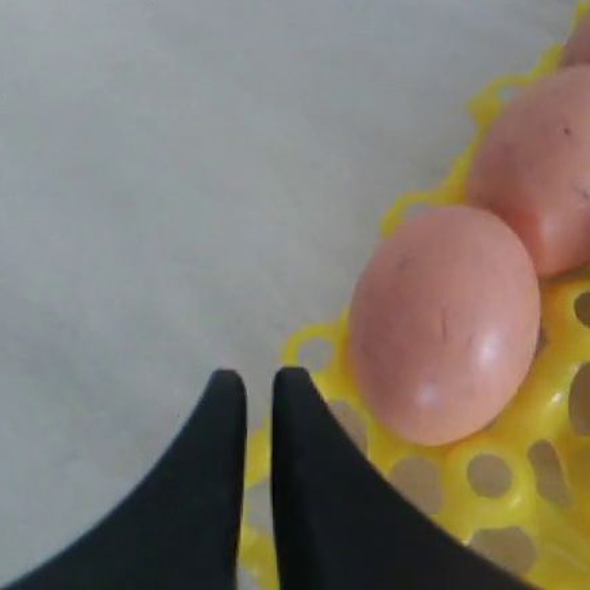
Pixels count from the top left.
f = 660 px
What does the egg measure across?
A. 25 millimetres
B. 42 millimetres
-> B. 42 millimetres
